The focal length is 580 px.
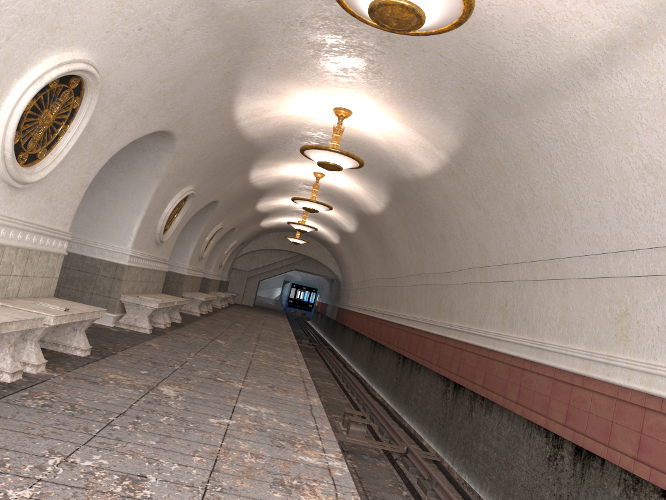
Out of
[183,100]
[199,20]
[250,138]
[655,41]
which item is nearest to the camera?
[655,41]

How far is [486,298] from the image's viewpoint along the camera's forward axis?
349 inches

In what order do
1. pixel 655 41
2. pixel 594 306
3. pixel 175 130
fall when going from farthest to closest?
pixel 175 130 > pixel 594 306 > pixel 655 41

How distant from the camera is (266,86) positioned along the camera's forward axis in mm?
7787

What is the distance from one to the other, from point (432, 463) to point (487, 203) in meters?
4.27

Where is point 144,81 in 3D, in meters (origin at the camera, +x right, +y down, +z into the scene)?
(-1.92, -1.72, 5.89)

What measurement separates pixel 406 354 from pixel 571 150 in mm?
8298

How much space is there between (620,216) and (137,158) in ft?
21.5

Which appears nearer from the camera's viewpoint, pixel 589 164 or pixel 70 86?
pixel 70 86

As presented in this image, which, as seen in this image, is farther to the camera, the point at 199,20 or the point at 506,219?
the point at 506,219

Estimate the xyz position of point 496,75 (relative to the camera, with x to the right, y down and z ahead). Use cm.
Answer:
(166, -177, 585)

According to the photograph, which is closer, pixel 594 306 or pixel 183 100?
pixel 594 306

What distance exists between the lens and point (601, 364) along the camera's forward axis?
18.3 ft

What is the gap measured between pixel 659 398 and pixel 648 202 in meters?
1.63

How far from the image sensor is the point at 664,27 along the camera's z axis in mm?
3909

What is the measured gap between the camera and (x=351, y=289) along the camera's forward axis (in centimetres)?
2470

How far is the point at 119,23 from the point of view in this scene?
4.73 meters

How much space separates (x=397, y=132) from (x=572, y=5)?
15.1 ft

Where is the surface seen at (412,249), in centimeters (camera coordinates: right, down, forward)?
(181, -2, 1308)

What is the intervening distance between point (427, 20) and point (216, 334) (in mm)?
8638

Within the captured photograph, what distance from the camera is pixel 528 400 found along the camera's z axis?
692cm

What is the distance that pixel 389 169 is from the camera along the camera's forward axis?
10829mm

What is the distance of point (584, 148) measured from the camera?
546 centimetres
